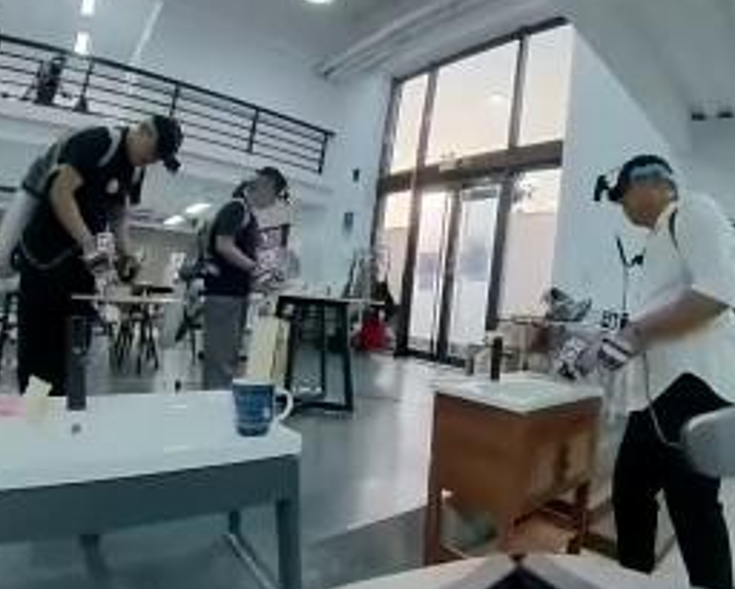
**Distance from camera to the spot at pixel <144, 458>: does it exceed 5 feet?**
No

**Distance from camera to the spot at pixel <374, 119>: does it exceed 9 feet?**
Yes

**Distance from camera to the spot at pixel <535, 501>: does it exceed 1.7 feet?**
Yes

